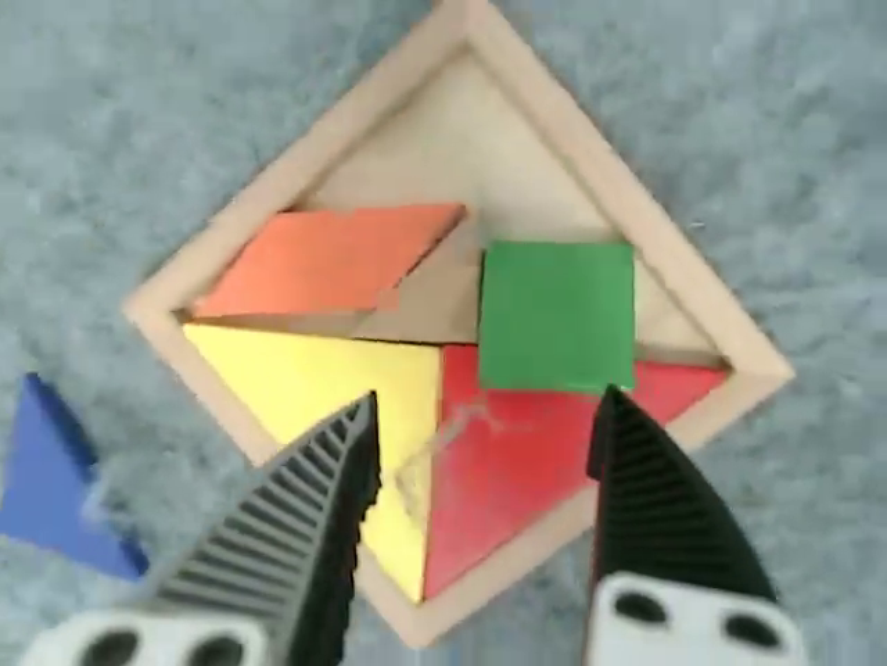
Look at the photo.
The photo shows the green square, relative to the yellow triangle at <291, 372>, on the right.
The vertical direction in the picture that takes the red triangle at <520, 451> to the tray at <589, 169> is up.
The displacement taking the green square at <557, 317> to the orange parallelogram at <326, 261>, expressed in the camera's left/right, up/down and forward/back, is 5.7 centimetres left, 1.4 centimetres up and 1.0 centimetres forward.
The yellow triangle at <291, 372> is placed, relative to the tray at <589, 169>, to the left in this shot.
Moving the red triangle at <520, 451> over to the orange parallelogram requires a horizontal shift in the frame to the left.
